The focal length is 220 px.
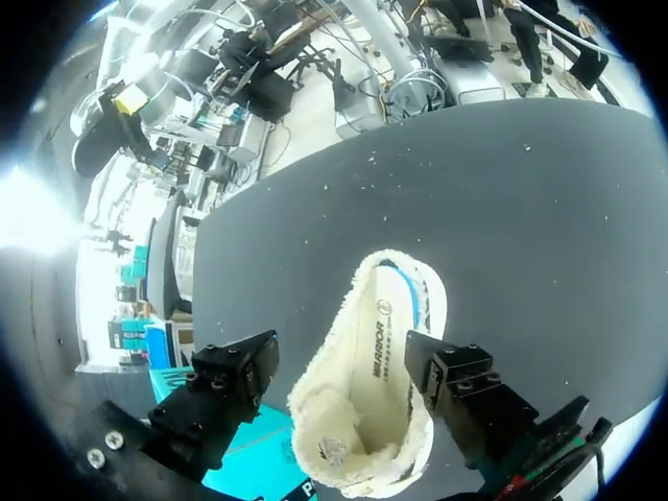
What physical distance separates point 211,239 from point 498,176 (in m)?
0.548

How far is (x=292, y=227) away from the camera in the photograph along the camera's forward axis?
290 mm

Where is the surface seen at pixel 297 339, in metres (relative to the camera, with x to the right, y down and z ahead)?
(-0.058, 0.102, 0.260)

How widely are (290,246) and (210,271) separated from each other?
280 millimetres

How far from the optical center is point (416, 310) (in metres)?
0.140

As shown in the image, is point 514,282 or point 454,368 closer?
point 454,368

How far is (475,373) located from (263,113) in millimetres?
2319

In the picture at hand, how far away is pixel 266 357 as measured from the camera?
92mm

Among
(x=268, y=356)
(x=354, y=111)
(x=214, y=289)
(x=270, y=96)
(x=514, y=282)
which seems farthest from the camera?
(x=270, y=96)

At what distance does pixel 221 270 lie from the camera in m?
0.399

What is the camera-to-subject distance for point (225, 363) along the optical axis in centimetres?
6.8

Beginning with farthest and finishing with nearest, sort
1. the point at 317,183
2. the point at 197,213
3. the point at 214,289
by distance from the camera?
1. the point at 197,213
2. the point at 214,289
3. the point at 317,183

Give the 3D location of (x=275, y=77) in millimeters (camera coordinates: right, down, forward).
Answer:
(-685, -1796, 1548)

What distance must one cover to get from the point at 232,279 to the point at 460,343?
372mm

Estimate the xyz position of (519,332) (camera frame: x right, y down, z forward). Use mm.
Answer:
(144, 61, 131)

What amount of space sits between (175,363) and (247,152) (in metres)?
1.668

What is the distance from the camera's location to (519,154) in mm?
141

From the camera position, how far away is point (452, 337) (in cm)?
16.4

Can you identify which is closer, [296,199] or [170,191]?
[296,199]

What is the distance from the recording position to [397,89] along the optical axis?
672 millimetres

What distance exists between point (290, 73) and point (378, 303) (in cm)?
273.9

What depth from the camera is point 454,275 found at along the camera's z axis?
0.171 meters

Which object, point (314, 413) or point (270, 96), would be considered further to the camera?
point (270, 96)
